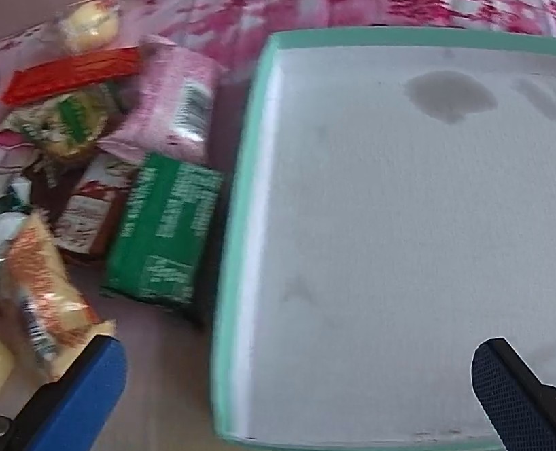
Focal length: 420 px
What's the depth of the green pack seen at 166,229 in this frame? Report lengths in centimetres. Tell me briefly.
18.7 cm or so.
At what distance from the camera does the pink pack appear? Report lengths in centimetres. Tell me briefly.
22.1 cm or so.
Judge whether the spot at 159,363 lies more than 30 cm away from the camera. Yes or no?
no
What distance is the spot at 482,389 from the camera at? Report lengths in centimetres. Answer in a sentence.
It's 9.5 cm away.
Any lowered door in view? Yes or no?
no
Where in the image do you see the shallow teal-rimmed box, and how far from the camera (in centimetres)?
231,253, 17.5 cm
